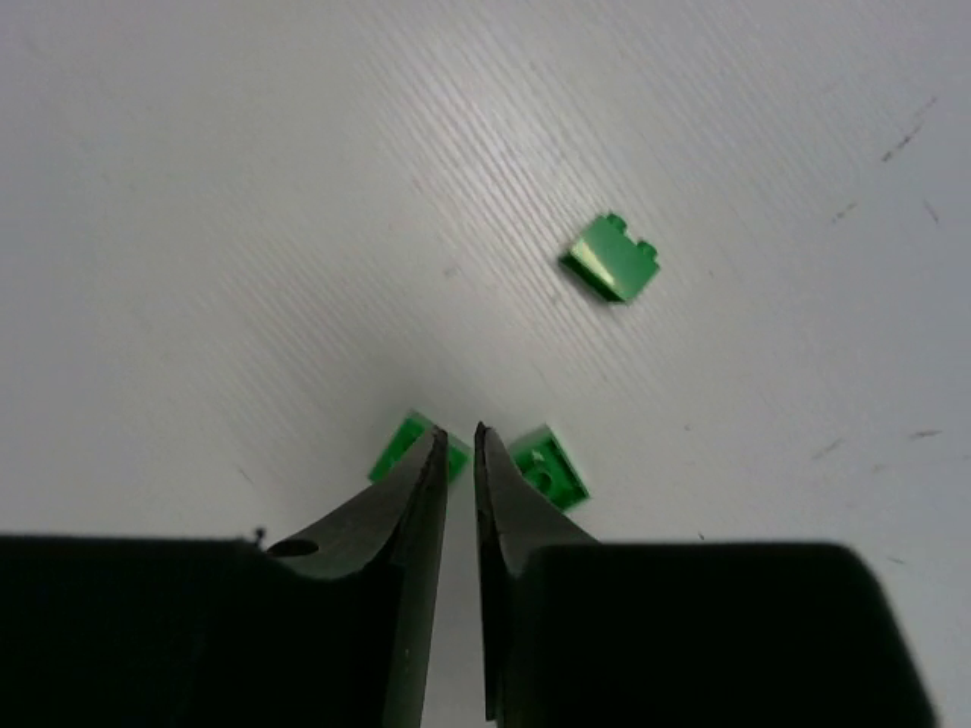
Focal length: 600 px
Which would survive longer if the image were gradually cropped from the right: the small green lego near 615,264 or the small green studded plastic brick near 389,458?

The small green studded plastic brick.

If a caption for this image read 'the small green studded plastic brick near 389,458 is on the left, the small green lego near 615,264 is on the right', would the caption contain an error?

No.

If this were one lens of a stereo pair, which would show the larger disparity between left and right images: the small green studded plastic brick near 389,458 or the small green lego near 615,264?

The small green studded plastic brick.

